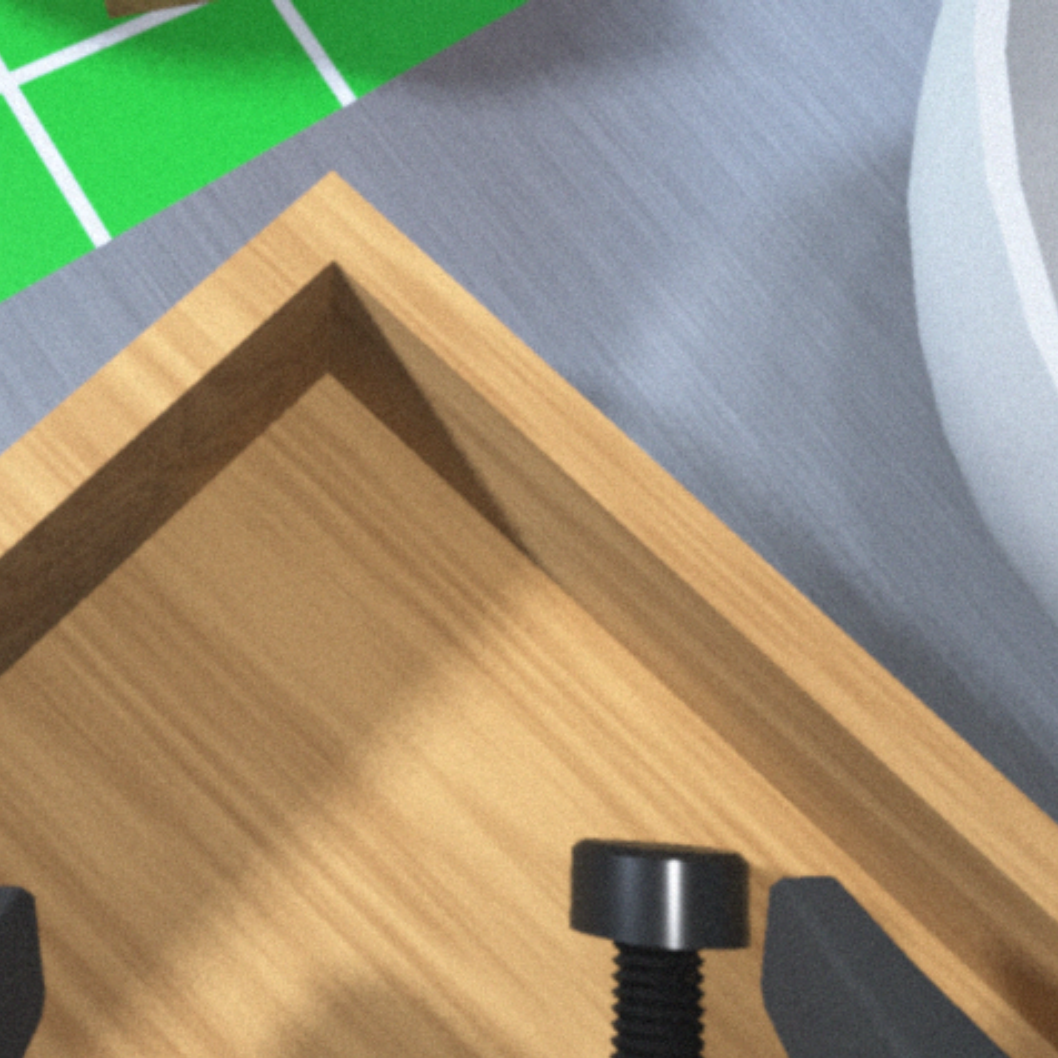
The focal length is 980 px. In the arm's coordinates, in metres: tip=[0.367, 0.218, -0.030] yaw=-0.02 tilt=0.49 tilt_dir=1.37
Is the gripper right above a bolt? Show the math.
Bolt: pixel (663, 919)
Spot straight below the gripper: (384, 907)
Error right in the picture ≈ 0.026 m
Error up in the picture ≈ 0.001 m
Picture right, in the arm's axes = (cos(yaw), sin(yaw)) = (cos(-0.02), sin(-0.02)) = (1.000, -0.020)
Picture up, in the arm's axes = (-sin(yaw), cos(yaw)) = (0.020, 1.000)
Move = error right × picture right + error up × picture up = 0.026 × (1.000, -0.020) + 0.001 × (0.020, 1.000) = (0.026, 0.000) m
Target = tip + move = (0.367, 0.218) + (0.026, 0.000) = (0.393, 0.218) m
Distance to move = √(0.026² + 0.000²) = 0.026 m
Lined up (within 0.02 m)? 0.026 ≥ 0.02, so no
